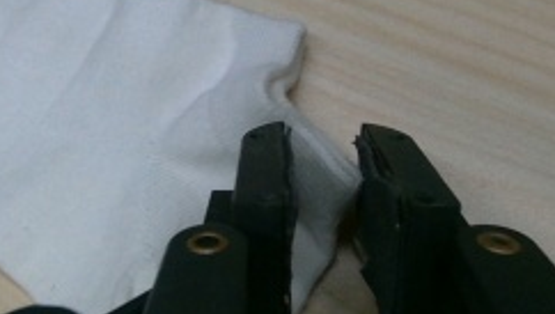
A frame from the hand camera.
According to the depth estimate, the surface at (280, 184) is 7.6 cm from the camera.
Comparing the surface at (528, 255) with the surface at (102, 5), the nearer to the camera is the surface at (528, 255).
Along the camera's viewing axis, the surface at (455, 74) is 12.2 cm out.
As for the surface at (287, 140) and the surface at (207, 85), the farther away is the surface at (207, 85).
